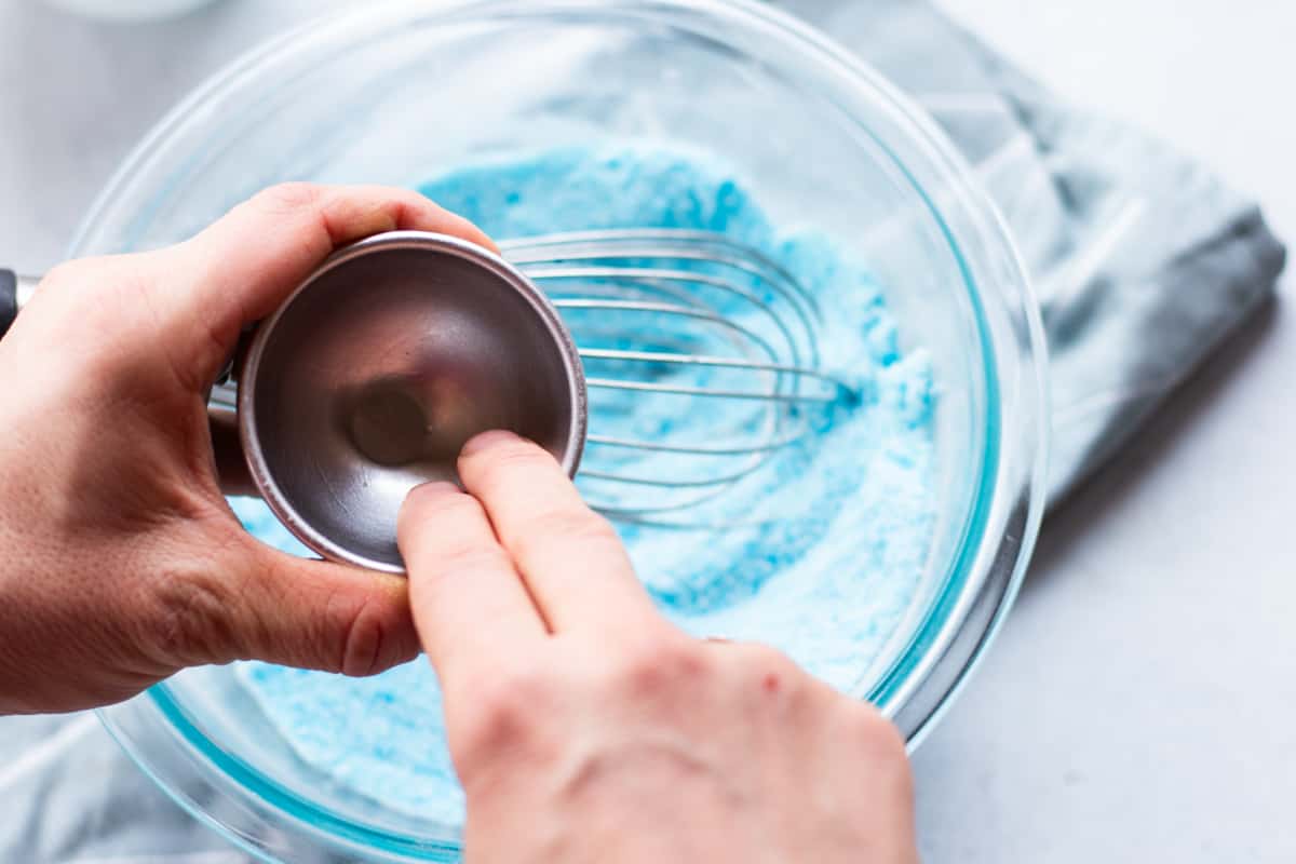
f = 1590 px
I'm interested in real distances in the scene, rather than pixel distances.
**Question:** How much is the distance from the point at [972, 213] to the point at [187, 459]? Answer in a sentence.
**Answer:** Measured in 3D, the distance from the point at [972, 213] to the point at [187, 459] is 19 centimeters.

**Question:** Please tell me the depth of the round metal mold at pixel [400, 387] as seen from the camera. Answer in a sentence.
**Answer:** In this image, the depth of the round metal mold at pixel [400, 387] is roughly 30 centimeters.

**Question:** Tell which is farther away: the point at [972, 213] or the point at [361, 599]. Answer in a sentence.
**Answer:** Of the point at [972, 213] and the point at [361, 599], the camera is farther from the point at [972, 213].

